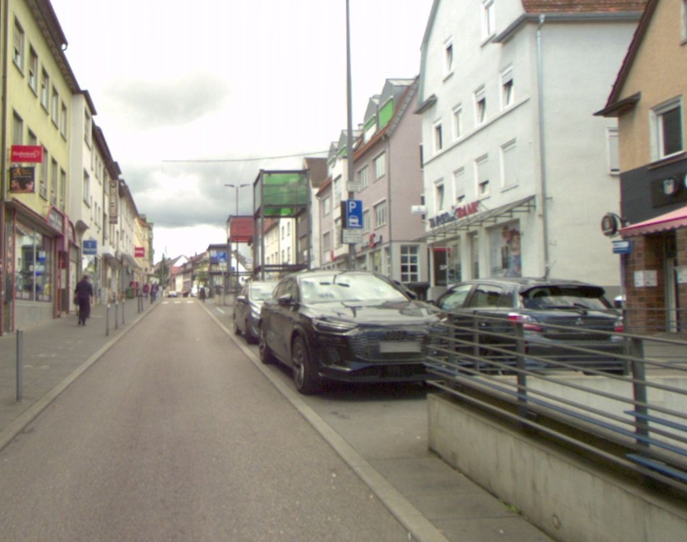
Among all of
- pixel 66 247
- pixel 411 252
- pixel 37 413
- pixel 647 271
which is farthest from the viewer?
pixel 411 252

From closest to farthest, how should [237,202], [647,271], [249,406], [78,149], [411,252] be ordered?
[249,406] < [647,271] < [78,149] < [411,252] < [237,202]

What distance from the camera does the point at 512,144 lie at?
81.1ft

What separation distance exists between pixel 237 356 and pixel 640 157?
12.5 meters

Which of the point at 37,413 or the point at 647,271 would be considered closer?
the point at 37,413

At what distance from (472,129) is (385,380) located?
22.1 meters

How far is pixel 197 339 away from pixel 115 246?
27.6 m

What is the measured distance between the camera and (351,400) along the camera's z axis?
8.05 metres

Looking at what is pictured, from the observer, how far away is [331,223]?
50739 mm

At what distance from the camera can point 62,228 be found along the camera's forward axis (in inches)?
789

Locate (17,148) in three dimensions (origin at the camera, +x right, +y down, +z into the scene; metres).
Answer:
(-9.35, -3.58, 15.33)

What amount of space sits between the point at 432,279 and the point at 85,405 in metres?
25.4

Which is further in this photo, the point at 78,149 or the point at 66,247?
the point at 78,149

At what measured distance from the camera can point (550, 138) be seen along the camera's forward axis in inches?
918

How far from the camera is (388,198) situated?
37.7 m

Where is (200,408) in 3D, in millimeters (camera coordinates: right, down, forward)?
(-1879, 1776, 7461)

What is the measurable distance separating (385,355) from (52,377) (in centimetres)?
575

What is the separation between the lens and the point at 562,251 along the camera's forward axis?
23136mm

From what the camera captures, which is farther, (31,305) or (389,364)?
(31,305)

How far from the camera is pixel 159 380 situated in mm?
9536

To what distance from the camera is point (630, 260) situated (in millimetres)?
19135

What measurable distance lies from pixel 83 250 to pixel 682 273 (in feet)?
71.3

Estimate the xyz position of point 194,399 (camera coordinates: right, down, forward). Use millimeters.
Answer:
(-2105, 1788, 7988)
